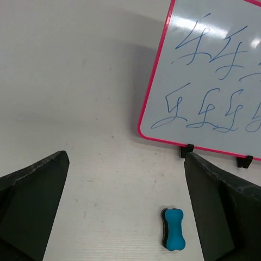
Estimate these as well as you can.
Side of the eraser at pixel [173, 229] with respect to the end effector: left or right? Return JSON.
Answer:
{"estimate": "right"}
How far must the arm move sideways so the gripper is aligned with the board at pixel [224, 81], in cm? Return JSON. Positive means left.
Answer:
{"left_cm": -17.4}
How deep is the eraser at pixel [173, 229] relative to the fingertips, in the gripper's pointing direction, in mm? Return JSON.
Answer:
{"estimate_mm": 28}
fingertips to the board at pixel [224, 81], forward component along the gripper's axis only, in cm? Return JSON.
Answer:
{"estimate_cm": 24.3}
